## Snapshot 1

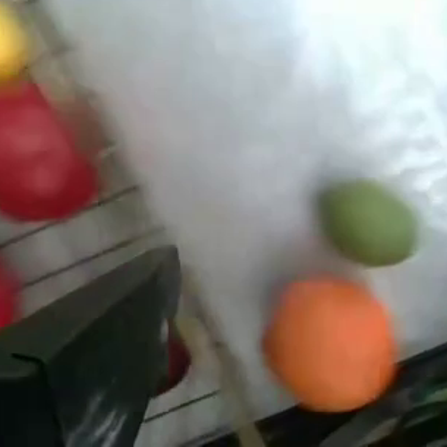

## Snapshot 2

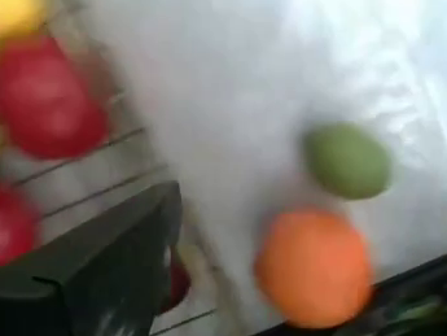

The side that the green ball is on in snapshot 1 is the right.
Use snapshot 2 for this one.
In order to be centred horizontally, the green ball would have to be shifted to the left.
